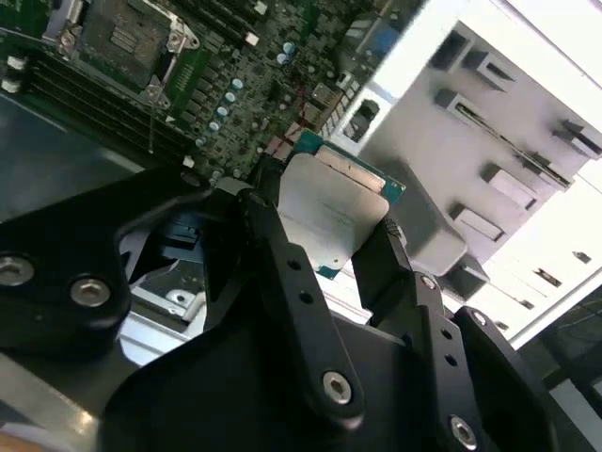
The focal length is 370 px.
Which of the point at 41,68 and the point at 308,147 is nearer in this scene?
the point at 308,147

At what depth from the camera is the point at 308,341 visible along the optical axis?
0.228 ft

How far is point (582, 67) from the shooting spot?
31.9cm

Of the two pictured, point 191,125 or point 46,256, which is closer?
point 46,256

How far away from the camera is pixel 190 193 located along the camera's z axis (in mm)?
103

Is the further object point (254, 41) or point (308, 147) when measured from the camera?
point (254, 41)

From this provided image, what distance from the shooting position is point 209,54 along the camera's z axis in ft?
0.98

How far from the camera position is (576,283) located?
0.43 m

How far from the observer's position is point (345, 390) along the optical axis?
6.5 cm

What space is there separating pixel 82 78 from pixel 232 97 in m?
0.13

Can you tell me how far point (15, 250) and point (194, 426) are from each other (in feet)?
0.14

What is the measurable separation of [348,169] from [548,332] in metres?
1.74

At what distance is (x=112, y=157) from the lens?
333mm

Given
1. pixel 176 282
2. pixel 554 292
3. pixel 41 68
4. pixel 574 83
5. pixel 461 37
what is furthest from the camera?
pixel 554 292

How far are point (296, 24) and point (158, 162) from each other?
17.0 centimetres

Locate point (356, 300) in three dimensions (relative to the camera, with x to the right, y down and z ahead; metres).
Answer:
(0.067, 0.091, 0.440)

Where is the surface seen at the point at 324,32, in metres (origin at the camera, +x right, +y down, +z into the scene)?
(0.020, -0.150, 0.291)

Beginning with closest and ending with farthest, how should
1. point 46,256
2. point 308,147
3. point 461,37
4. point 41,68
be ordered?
1. point 46,256
2. point 308,147
3. point 461,37
4. point 41,68

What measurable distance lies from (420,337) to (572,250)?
413 millimetres

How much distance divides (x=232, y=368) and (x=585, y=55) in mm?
394

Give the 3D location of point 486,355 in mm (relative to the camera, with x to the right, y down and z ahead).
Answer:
(52, 37, 104)

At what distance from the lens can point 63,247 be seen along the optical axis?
0.07 m

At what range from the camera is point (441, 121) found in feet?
1.09
